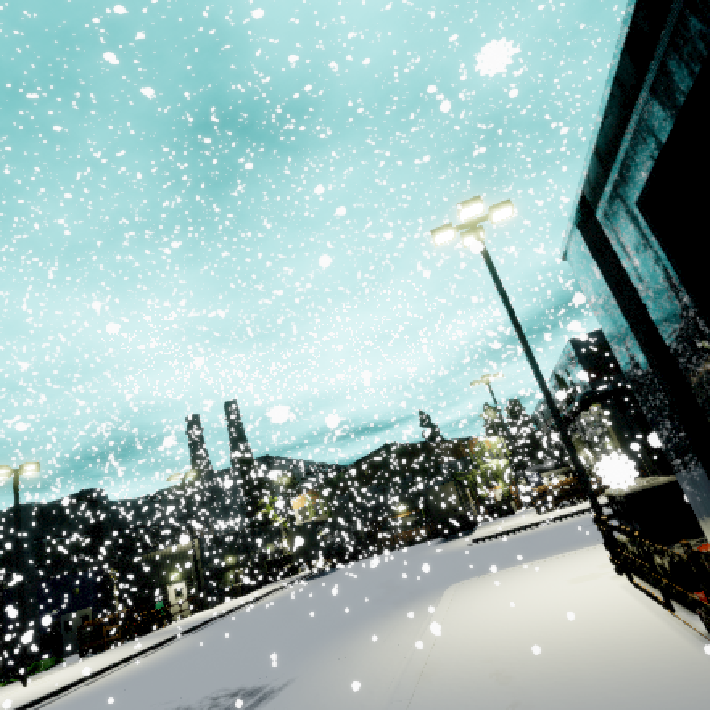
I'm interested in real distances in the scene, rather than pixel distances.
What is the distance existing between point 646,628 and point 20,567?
2706 cm

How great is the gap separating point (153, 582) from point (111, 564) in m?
3.52

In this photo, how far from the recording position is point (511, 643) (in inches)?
366

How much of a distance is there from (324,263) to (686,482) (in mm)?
4728

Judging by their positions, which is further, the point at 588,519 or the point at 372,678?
the point at 588,519

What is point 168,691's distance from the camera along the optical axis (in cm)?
1495

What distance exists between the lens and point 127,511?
148ft

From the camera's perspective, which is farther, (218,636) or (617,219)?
(218,636)

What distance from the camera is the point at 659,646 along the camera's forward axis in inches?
287

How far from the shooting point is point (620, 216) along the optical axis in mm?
5086

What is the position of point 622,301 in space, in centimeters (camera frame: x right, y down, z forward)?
(274, -57, 543)

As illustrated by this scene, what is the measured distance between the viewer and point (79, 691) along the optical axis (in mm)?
19531

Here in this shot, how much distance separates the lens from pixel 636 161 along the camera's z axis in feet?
14.3

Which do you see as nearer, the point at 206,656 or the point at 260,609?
the point at 206,656

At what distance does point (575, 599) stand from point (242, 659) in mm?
10817

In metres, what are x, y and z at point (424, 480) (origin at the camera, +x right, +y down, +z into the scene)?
(7.27, 13.32, 56.62)

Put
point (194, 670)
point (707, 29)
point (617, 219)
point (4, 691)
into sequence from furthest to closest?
point (4, 691) → point (194, 670) → point (617, 219) → point (707, 29)

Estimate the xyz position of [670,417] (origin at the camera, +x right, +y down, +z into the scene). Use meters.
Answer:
(3.09, 0.60, 5.27)

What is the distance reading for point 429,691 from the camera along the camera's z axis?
806 centimetres

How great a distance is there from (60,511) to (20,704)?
22136 millimetres

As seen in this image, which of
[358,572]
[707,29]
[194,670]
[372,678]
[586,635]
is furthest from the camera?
[358,572]

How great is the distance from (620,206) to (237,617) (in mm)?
30930

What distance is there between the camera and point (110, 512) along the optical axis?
136ft
